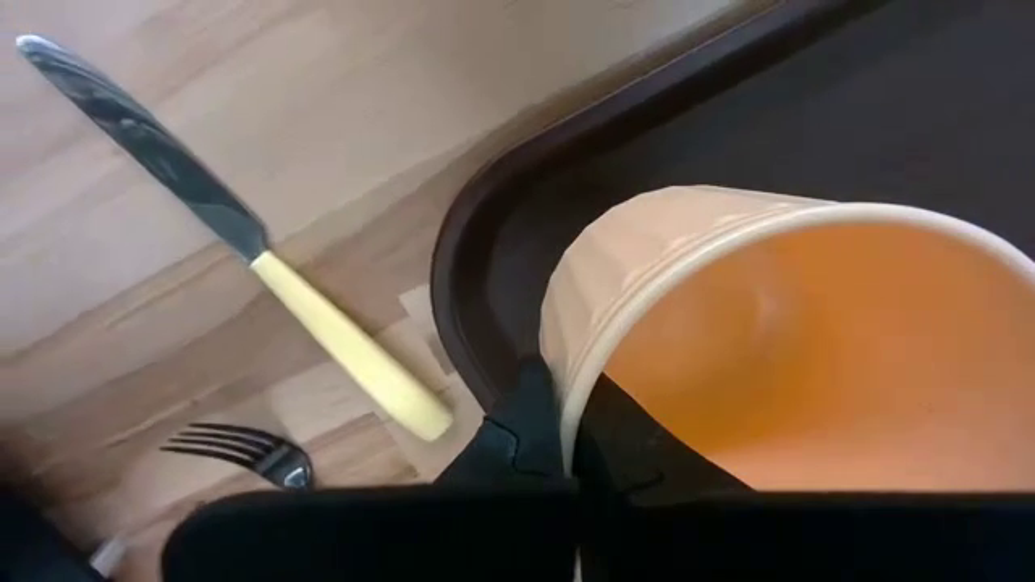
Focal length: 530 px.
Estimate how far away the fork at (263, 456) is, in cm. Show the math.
True size ≈ 6.3 cm
Endpoints: (183, 431), (312, 472)
Size in pixels = √((312 − 183)² + (472 − 431)²) = 135 px
Distance = focal length × true size / size in pixels = 530 × 6.3 / 135 = 24.7 cm
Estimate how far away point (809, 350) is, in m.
0.15
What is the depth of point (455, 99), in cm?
20.1
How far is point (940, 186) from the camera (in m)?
0.22
